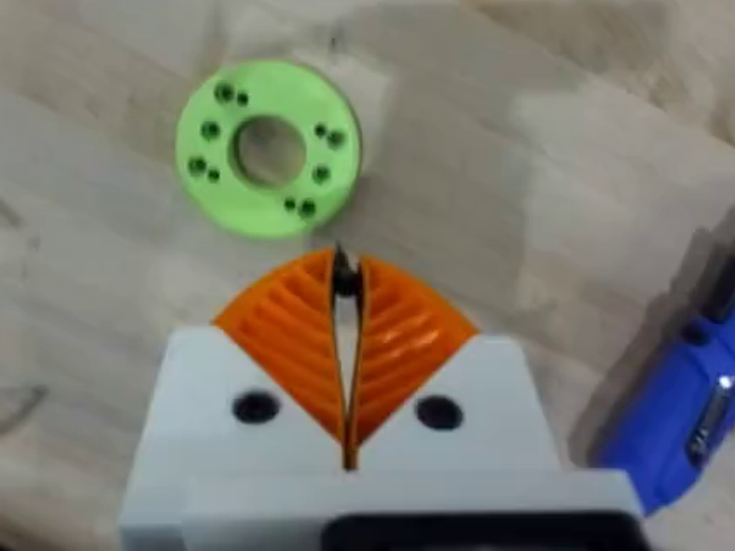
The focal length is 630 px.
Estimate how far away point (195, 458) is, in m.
0.126
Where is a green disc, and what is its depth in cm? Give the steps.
Position in the image: (271, 148)
Opposite edges: (175, 149), (359, 149)
Apparent span = 359 - 175 = 184 px
Real span ~ 8.9 cm
Distance = focal length * real span / apparent span = 630 * 8.9 / 184 = 30.5 cm
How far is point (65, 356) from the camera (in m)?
0.359
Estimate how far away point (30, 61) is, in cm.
31.5
